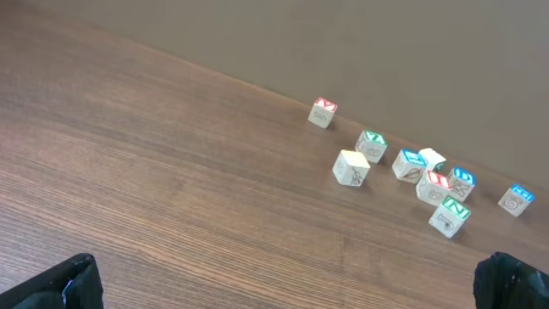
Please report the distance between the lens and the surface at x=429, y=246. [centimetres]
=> It's about 41.6 centimetres away.
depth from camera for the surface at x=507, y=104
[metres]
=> Maybe 0.585 metres.
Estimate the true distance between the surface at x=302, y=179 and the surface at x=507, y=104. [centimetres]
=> That's roughly 37.0 centimetres.
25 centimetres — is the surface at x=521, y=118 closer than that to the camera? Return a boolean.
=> false
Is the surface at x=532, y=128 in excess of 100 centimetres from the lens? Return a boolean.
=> false
